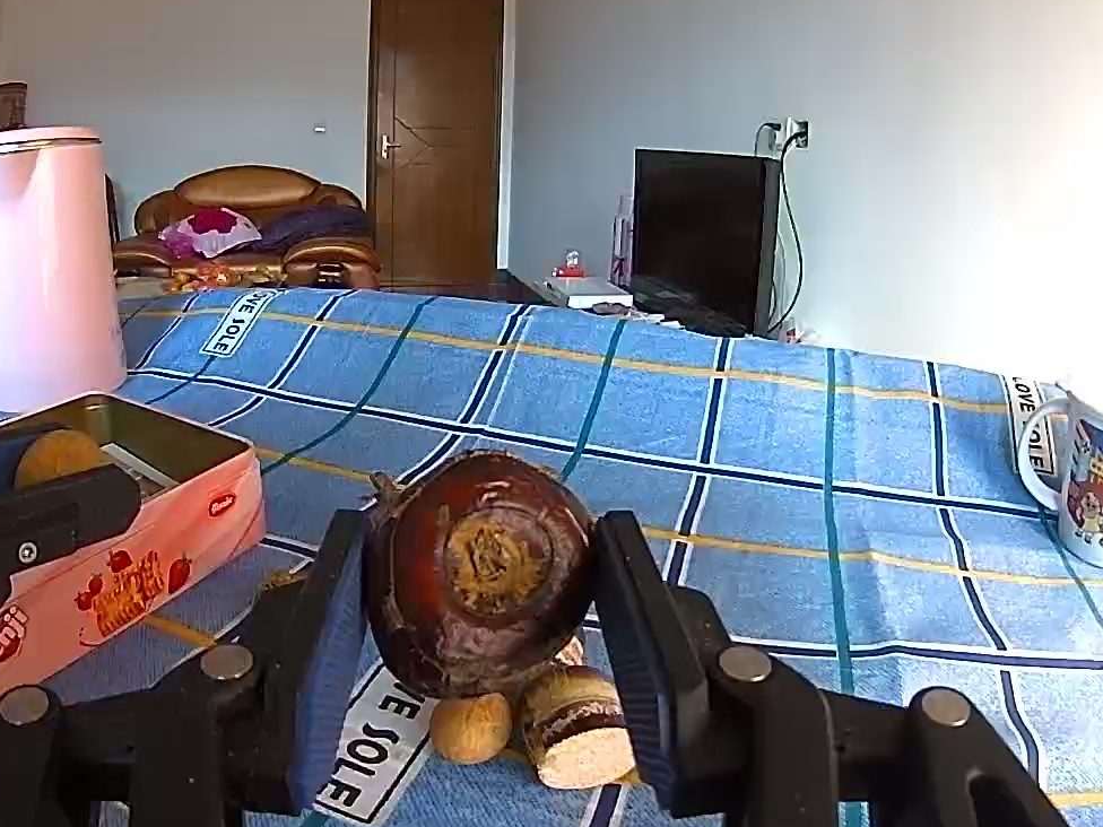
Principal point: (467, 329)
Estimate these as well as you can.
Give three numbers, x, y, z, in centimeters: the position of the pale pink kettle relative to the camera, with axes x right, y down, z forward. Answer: [-32.3, -12.0, 42.0]
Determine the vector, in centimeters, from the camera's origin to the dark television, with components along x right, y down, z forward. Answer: [61.9, -37.8, 180.0]
